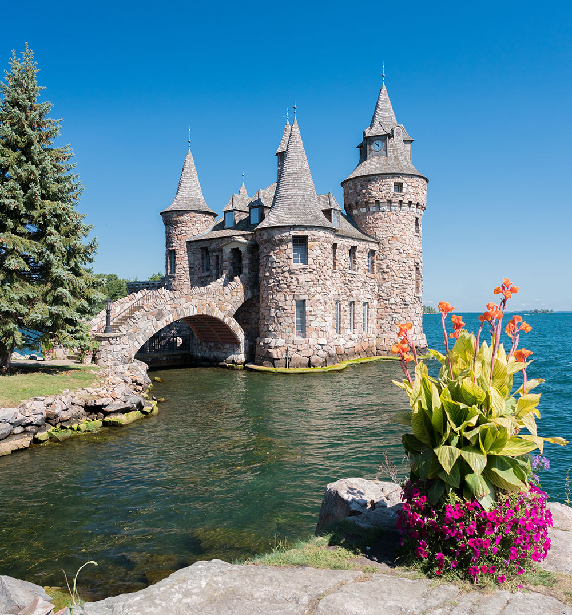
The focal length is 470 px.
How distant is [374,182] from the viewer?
107ft

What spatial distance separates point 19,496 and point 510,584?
30.2 feet

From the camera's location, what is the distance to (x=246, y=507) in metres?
8.95

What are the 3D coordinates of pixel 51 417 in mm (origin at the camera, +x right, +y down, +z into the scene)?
(-6822, 3190, 13758)

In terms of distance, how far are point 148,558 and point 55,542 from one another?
178 cm

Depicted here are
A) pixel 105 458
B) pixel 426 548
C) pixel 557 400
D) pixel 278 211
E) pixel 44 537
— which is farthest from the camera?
pixel 278 211

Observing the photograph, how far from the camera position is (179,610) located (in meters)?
3.89

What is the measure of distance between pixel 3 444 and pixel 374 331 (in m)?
25.5

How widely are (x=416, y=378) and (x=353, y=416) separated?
1201cm

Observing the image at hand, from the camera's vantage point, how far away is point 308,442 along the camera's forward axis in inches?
526

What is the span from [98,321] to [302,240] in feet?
40.1

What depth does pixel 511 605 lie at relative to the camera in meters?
3.84

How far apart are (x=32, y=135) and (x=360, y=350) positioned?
883 inches

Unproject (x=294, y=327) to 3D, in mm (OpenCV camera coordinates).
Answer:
(463, 1134, 26391)

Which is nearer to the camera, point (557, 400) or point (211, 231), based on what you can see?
point (557, 400)

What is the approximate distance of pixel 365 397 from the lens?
19.7 metres

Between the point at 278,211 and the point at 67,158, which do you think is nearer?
the point at 67,158

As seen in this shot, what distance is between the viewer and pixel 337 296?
2997 centimetres

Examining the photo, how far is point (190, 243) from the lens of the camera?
3353 cm

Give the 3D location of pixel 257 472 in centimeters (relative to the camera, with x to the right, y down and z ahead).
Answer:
(-66, 382, 1097)

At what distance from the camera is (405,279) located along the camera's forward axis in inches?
1328

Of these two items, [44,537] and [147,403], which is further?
[147,403]

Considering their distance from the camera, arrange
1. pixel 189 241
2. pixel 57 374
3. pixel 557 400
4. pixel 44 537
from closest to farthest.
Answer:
pixel 44 537
pixel 57 374
pixel 557 400
pixel 189 241
